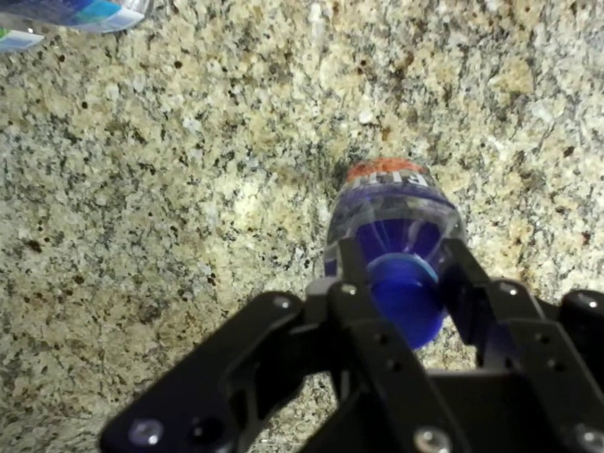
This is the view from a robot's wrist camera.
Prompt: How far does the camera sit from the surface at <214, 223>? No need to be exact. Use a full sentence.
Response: In this image, the depth of the surface at <214, 223> is roughly 14 inches.

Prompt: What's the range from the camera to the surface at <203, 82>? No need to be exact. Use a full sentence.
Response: The camera is separated from the surface at <203, 82> by 13 inches.

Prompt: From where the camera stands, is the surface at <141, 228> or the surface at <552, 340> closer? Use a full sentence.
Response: Looking at the surface at <141, 228> and the surface at <552, 340>, what sits nearer the lens is the surface at <552, 340>.

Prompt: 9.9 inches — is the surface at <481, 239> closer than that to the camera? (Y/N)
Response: N

